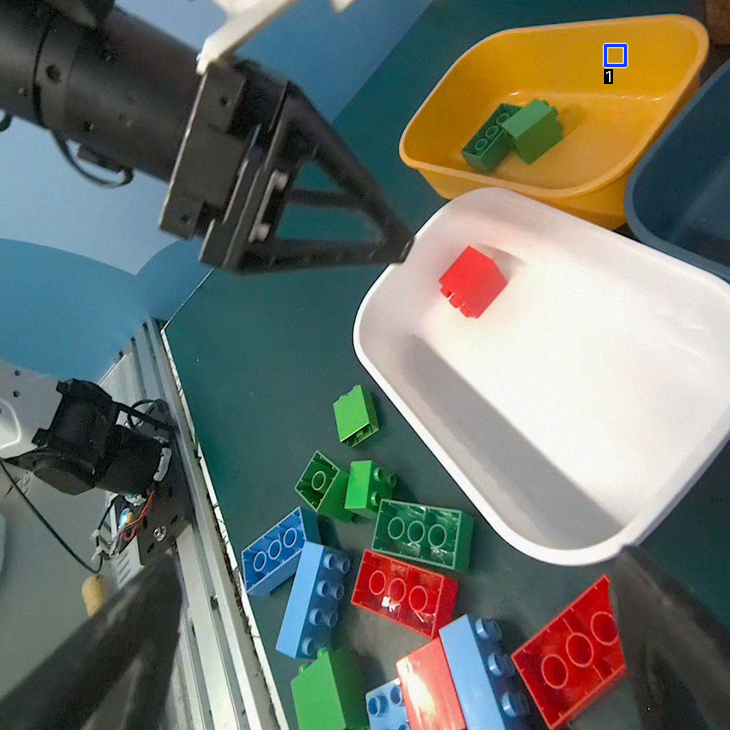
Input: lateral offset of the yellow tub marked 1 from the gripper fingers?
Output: 0.197 m right
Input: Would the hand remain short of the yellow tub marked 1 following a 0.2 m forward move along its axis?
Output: Yes
